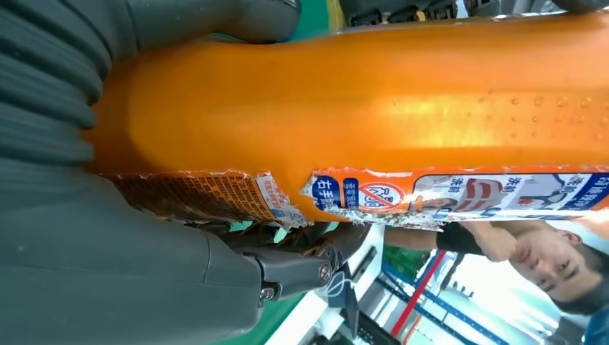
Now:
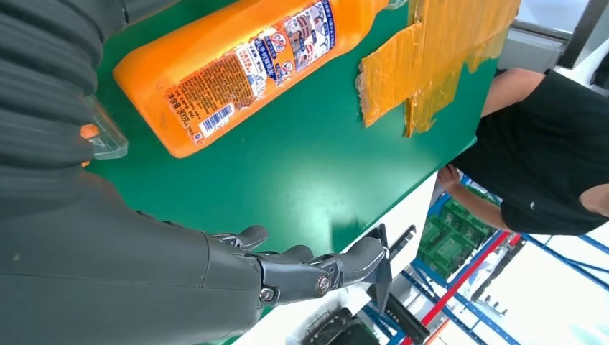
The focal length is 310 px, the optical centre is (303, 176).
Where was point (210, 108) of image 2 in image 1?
hidden
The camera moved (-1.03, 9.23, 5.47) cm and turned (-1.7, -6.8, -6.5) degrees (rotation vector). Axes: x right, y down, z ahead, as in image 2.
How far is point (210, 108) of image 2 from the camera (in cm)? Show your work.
Match in image 1: hidden, so can't triangulate
Estimated depth ≈ 25.2 cm
